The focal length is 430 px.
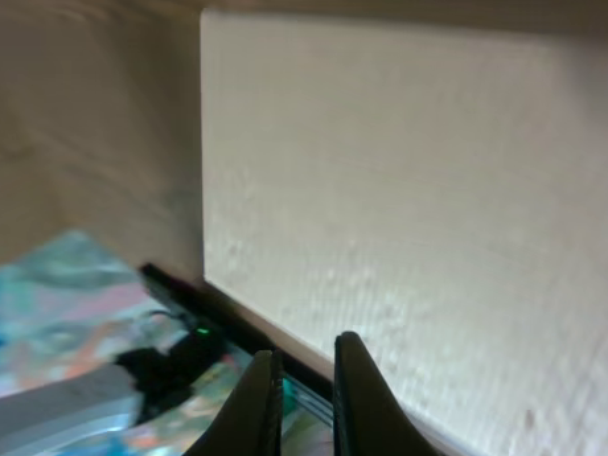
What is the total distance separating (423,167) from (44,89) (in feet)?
2.316

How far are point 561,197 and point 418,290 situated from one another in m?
0.065

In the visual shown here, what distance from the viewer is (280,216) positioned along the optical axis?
19.6cm

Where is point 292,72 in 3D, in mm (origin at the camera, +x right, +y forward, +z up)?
(-4, 156, 57)

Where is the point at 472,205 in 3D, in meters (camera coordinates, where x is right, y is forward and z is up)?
(0.051, 0.131, 0.007)

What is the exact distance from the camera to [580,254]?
0.118 metres

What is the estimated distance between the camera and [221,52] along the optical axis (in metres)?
0.176

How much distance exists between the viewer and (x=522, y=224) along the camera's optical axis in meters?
0.123

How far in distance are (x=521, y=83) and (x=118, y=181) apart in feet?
2.041

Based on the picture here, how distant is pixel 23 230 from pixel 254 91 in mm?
942

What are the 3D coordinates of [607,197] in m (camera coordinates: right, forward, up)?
(0.075, 0.106, 0.008)

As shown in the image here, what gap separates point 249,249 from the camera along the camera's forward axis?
22.4 cm

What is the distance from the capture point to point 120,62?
452mm

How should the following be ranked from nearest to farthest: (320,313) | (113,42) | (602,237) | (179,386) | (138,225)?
(602,237) < (320,313) < (113,42) < (179,386) < (138,225)

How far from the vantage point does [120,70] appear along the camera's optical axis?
1.509 ft

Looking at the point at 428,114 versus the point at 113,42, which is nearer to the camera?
the point at 428,114

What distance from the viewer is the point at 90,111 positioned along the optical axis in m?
0.570

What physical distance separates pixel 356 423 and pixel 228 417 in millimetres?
19

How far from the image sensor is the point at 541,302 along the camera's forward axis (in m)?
0.134

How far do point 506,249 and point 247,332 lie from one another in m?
0.496

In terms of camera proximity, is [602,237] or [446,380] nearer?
[602,237]

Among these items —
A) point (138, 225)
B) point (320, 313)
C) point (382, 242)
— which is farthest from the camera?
point (138, 225)
